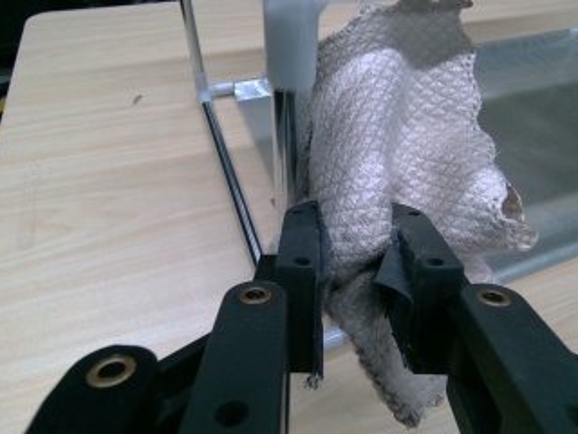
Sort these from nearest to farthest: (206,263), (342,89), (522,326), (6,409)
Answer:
(522,326) < (342,89) < (6,409) < (206,263)

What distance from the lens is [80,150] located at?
0.32 m

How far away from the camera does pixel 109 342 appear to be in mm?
220

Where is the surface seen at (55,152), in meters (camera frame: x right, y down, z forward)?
(-0.185, -0.051, 0.323)

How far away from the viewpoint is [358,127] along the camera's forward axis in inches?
4.18

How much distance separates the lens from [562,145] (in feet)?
1.08

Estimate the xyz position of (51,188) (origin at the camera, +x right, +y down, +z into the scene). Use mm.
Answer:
(-172, -20, 296)

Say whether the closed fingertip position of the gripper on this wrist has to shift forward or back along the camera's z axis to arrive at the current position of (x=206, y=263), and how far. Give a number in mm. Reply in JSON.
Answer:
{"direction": "forward", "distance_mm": 141}

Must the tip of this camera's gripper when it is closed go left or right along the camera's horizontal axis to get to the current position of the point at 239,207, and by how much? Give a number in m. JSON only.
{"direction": "left", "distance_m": 0.053}

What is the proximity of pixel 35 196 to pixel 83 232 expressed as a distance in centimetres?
5.6

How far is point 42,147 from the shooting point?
1.073 feet

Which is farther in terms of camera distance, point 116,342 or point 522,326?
point 116,342

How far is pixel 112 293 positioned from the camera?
9.44 inches

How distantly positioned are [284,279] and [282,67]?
0.141 ft

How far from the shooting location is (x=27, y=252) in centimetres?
26.0

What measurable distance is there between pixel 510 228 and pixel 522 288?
0.16 meters

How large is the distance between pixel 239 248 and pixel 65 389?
202 mm

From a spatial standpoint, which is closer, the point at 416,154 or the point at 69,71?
the point at 416,154

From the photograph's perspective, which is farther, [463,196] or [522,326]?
[463,196]

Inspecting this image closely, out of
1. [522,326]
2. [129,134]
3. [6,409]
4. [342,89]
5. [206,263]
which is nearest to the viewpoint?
[522,326]

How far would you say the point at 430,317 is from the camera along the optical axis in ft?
0.25

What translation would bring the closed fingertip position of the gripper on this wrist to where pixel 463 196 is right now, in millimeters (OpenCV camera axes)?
(34, -13, 4)

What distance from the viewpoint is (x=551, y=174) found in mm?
305

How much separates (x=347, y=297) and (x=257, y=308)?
0.03 metres

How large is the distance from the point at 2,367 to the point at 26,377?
1.4 cm

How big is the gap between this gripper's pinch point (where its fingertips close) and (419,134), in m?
0.04

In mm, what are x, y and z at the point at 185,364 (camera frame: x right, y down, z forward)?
(-17, 25, 67)
